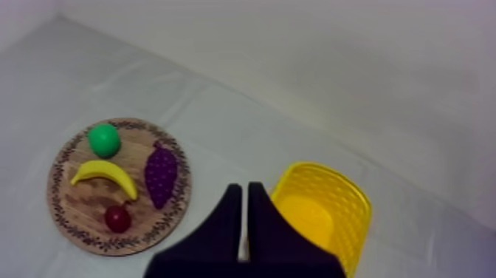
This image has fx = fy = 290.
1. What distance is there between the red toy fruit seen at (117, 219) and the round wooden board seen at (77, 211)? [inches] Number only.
4.1
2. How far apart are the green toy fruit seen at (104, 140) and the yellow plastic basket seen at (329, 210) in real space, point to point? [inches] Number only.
18.8
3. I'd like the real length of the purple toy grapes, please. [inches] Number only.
4.0
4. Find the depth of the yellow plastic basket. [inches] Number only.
22.3
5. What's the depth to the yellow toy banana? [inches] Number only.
19.3
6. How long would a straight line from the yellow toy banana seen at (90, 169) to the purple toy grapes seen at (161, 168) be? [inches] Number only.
6.0
